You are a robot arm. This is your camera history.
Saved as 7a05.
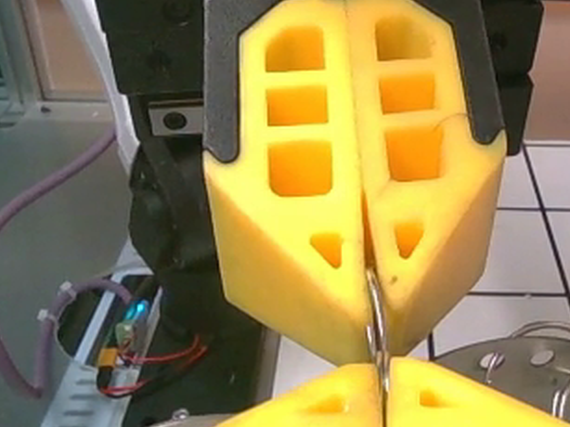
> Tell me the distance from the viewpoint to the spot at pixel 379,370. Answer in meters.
0.09 meters
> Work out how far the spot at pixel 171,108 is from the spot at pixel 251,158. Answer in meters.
0.07 meters
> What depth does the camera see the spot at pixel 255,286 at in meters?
0.13 meters
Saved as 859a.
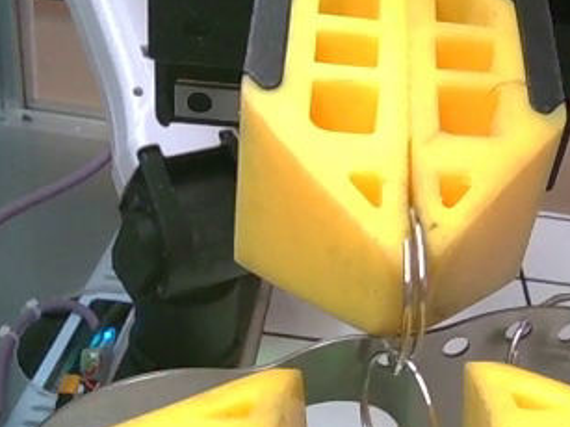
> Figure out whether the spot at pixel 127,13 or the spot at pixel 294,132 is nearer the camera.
the spot at pixel 294,132
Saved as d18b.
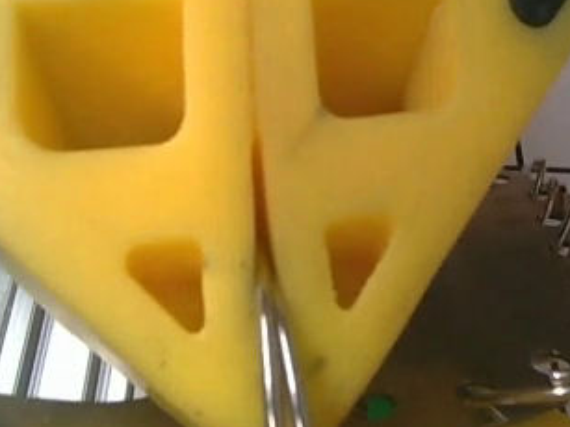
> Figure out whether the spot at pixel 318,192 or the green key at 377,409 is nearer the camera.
the spot at pixel 318,192
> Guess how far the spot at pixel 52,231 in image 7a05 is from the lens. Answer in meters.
0.60 meters
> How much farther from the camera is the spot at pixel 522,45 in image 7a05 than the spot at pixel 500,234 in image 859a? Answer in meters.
0.06 meters
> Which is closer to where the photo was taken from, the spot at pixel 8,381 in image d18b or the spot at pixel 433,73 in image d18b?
the spot at pixel 433,73 in image d18b
